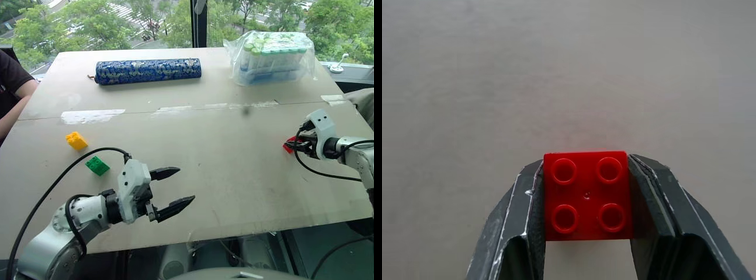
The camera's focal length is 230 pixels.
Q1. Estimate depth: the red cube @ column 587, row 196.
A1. 8.2cm

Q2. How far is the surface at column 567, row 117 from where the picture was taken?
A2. 13.2cm

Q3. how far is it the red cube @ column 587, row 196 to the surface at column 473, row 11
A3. 14.6cm

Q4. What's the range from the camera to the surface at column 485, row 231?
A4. 6.1cm

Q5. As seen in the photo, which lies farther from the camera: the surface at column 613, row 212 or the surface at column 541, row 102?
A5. the surface at column 541, row 102

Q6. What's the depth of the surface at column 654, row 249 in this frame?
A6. 6.0cm

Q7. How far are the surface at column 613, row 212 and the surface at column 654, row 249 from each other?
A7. 2.1cm

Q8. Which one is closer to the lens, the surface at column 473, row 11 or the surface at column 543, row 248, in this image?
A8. the surface at column 543, row 248

